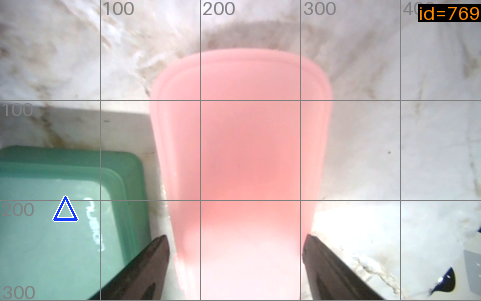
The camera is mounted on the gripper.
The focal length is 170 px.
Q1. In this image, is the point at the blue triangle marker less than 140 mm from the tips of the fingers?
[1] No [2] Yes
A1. [2] Yes

